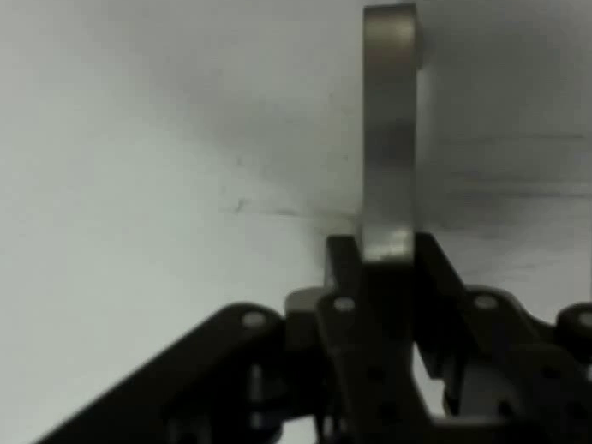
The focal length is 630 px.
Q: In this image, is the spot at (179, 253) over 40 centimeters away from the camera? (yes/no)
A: no
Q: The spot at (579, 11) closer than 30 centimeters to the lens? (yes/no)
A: yes
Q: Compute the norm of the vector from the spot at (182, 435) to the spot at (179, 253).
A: Approximately 12.8 centimeters.
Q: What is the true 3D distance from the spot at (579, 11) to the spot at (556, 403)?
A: Just about 15.3 centimeters.
